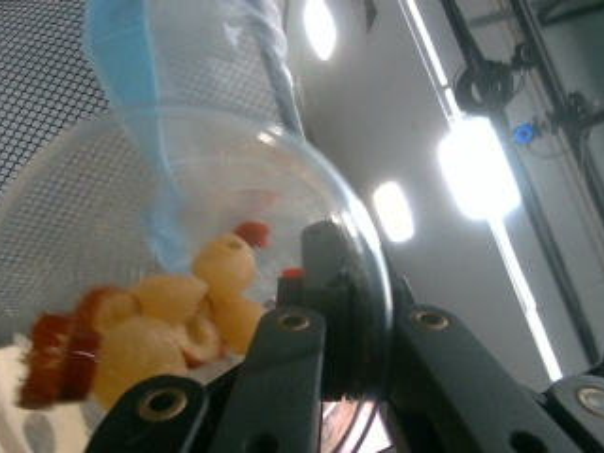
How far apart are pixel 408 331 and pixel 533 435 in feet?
0.08

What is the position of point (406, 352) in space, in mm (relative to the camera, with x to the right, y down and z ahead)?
(17, 21, 67)

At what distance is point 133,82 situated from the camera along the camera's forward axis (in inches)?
6.16

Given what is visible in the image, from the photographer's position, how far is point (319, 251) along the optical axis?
92 millimetres

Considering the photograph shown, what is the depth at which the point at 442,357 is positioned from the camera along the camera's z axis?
62 millimetres

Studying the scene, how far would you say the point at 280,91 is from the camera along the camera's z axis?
18.2cm

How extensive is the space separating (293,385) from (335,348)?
0.02m

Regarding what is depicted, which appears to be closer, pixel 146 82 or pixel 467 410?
pixel 467 410

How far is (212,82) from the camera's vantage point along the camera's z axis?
170 mm

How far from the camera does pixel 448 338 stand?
0.07 metres

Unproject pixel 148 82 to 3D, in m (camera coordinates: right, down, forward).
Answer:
(-0.059, -0.055, 0.156)

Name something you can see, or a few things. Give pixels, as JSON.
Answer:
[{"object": "small clear plastic cup", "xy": [182, 284]}]

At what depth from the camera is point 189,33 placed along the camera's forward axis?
161 millimetres

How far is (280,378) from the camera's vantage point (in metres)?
0.06

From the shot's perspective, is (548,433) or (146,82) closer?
(548,433)

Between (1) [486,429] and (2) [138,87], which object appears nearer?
(1) [486,429]

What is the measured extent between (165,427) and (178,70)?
0.475 feet

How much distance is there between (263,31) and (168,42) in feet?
0.14
